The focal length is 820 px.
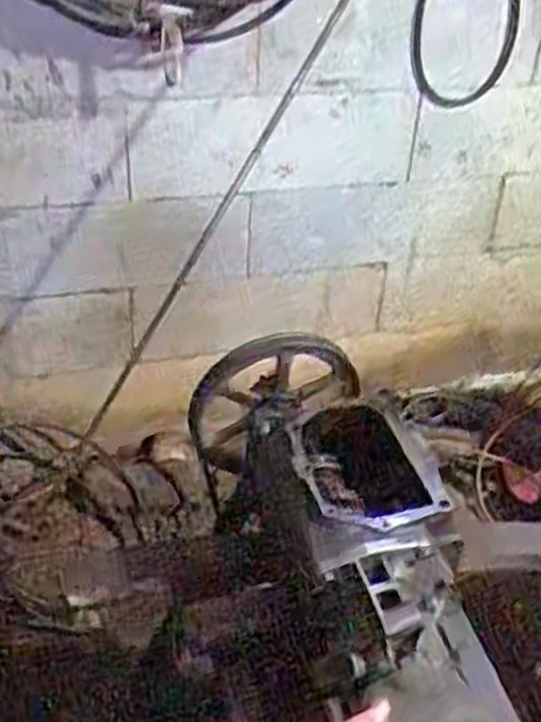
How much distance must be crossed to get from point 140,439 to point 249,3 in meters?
1.008

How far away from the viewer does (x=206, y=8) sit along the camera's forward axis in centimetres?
119.4

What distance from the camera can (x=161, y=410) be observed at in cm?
187.6

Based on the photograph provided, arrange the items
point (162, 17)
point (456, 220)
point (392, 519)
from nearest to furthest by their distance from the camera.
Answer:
point (392, 519) → point (162, 17) → point (456, 220)

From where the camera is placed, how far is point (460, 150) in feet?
5.542

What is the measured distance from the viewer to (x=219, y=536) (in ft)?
3.335

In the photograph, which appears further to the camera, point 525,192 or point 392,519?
point 525,192

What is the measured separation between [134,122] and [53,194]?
0.693 ft

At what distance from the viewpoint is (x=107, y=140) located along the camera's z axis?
1.481 metres

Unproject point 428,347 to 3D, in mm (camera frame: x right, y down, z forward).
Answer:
(390, -32, 2005)

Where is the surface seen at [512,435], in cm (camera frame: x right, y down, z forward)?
(58.5, 18.0, 195.1)

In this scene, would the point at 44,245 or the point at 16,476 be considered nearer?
the point at 44,245

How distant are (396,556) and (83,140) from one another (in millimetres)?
994

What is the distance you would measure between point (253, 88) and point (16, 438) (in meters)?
0.895

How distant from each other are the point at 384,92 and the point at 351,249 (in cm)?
31.8

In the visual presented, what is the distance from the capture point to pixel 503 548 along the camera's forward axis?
3.341 feet

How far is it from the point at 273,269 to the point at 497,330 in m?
0.686

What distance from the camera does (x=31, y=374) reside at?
1.733m

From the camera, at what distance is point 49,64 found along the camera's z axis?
1.326 m

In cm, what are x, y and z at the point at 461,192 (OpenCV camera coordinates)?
(40.3, -35.4, 172.8)

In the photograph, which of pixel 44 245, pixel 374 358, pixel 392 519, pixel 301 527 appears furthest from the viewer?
pixel 374 358

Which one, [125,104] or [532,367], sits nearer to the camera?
[125,104]

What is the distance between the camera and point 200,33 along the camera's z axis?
123.0cm
